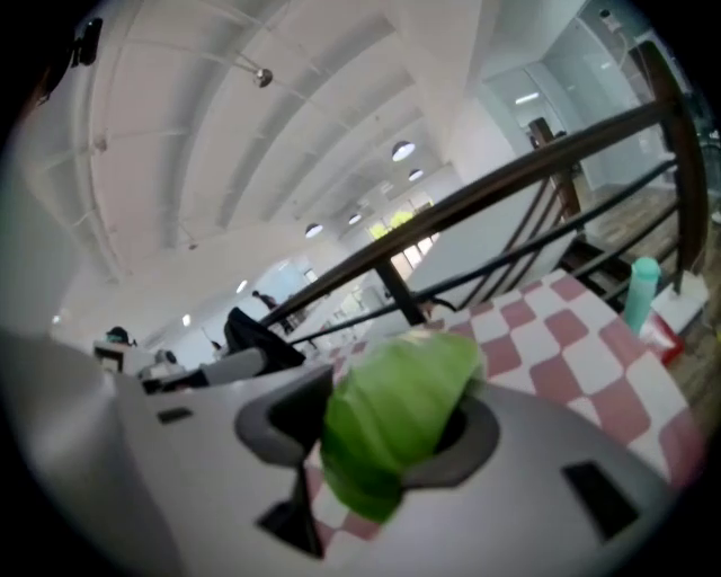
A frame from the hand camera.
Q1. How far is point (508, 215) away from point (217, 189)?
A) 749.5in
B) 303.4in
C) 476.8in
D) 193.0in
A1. D

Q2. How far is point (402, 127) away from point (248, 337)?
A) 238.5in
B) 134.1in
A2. A

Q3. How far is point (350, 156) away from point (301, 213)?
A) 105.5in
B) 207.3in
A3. A

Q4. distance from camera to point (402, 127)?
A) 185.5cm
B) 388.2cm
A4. B

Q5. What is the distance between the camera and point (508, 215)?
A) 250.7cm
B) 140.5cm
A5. B

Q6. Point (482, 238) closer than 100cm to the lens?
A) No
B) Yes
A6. A

